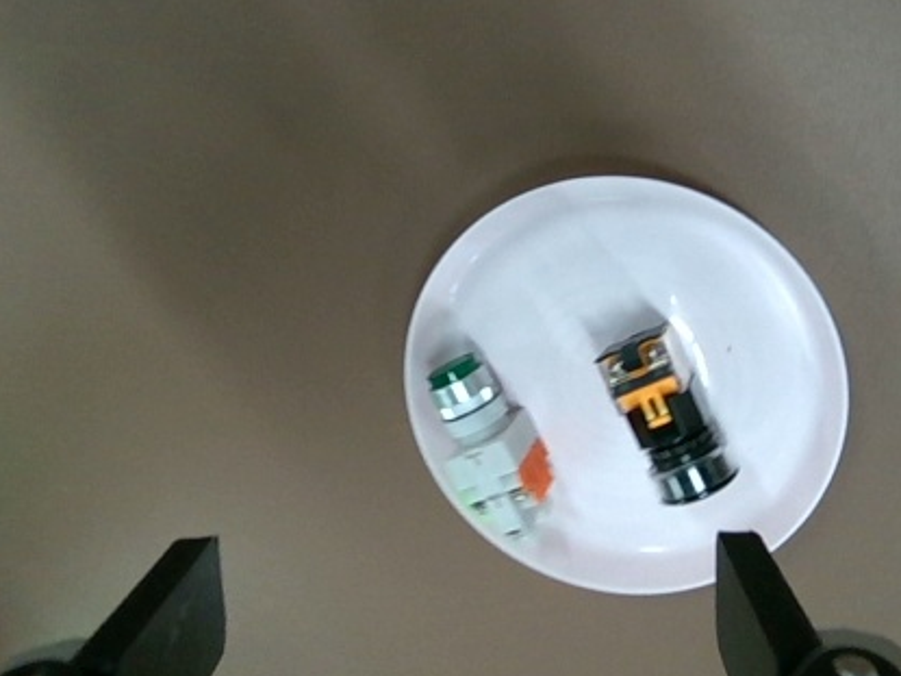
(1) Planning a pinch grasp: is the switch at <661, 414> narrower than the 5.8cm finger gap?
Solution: Yep.
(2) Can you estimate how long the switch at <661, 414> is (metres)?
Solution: 0.07m.
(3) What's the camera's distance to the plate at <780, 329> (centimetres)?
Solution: 34cm.
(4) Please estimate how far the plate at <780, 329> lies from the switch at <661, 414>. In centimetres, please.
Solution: 6cm.
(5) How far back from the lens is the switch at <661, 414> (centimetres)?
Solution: 33cm.
